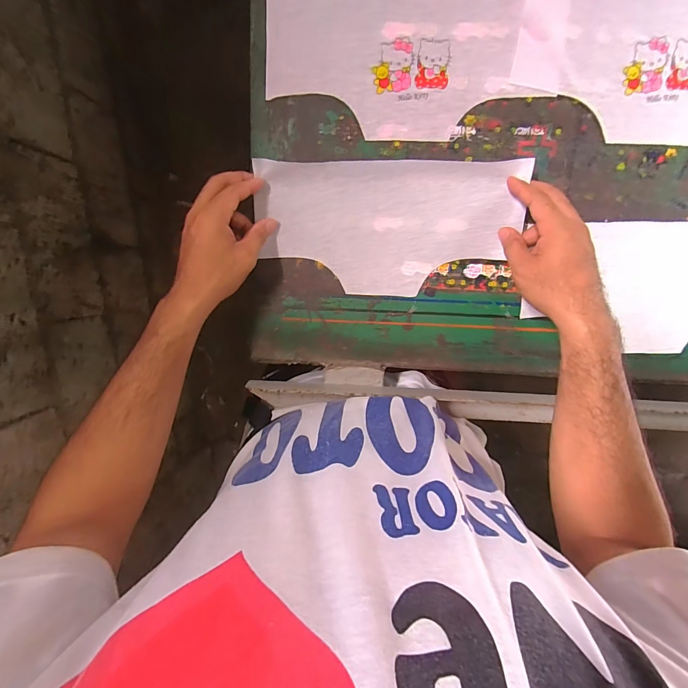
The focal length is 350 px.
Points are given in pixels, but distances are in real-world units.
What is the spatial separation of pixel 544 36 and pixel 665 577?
51.8 cm

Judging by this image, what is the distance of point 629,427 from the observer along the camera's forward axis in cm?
32.9

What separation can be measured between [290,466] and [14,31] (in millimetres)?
1212

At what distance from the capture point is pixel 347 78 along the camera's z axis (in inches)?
15.51

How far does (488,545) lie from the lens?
21.7 cm

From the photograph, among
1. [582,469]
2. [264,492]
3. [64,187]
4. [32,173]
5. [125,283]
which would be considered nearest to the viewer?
[264,492]

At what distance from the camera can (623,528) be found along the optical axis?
0.32 metres

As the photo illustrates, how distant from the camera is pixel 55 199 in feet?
2.88

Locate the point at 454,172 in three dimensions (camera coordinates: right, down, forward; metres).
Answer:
(0.125, -0.194, 0.399)

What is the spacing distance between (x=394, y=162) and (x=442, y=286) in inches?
6.04

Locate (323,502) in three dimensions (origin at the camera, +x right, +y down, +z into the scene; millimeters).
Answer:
(-15, 117, 261)

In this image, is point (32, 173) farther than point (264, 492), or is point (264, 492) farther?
point (32, 173)

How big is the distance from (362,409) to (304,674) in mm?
236

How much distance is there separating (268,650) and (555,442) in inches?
13.28

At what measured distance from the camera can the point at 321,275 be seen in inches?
17.12

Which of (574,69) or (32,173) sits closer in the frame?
(574,69)

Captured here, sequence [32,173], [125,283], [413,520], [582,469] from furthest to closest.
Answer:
[125,283]
[32,173]
[582,469]
[413,520]

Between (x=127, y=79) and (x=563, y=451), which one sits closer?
(x=563, y=451)

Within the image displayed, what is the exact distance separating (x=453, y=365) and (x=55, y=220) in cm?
101.3

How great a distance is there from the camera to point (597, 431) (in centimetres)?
33.3

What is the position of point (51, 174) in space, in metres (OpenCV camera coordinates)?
(-0.732, -0.425, 0.882)

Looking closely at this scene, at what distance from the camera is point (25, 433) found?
2.568 ft

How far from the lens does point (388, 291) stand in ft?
1.43
